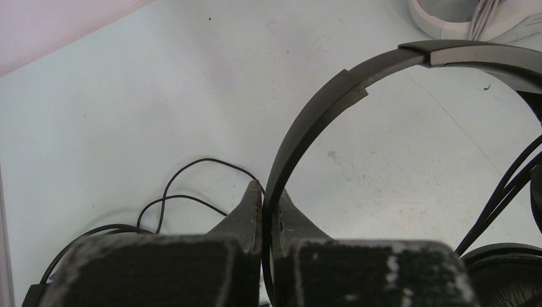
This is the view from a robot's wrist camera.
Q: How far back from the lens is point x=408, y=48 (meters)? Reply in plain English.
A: The distance from the camera to point x=408, y=48 is 0.087 m.
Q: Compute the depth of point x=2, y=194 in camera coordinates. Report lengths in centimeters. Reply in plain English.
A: The camera is separated from point x=2, y=194 by 45.0 cm.
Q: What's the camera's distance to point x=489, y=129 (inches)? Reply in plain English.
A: Point x=489, y=129 is at a depth of 14.5 in.
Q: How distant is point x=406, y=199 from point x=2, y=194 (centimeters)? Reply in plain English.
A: A straight line from point x=2, y=194 to point x=406, y=199 would be 62.9 cm long.
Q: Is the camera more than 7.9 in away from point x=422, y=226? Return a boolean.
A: true
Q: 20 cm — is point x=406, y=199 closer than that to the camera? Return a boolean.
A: false
